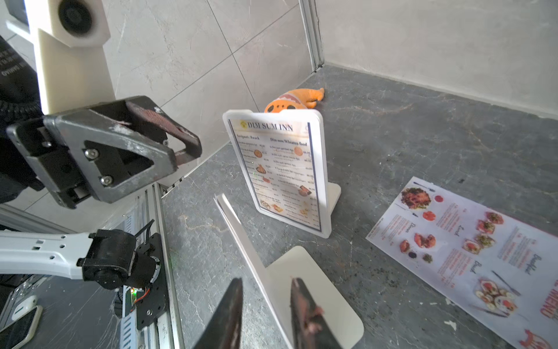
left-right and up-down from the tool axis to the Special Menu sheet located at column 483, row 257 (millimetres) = right 282, down 118
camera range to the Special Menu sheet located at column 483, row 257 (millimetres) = 257
